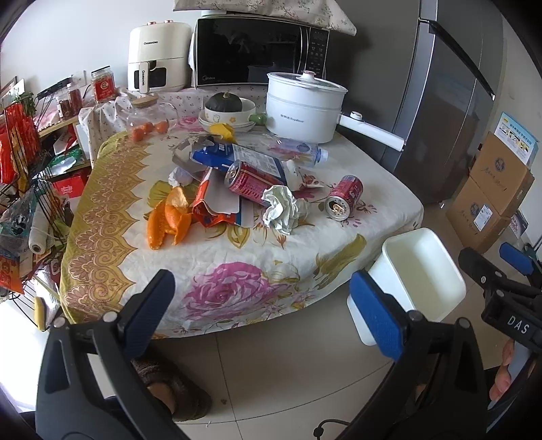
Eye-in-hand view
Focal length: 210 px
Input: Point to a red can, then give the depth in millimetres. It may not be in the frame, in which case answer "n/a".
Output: <343, 196>, 318mm
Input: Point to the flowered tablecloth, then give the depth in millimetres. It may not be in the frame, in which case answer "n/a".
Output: <237, 287>, 269mm
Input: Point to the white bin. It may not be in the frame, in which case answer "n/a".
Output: <423, 280>
